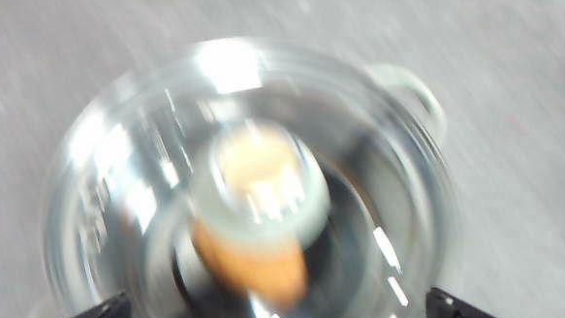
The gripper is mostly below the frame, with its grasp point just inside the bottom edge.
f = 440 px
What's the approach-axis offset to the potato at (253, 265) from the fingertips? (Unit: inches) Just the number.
5.3
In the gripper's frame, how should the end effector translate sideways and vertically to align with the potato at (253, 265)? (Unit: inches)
left by 0.7, then down by 2.2
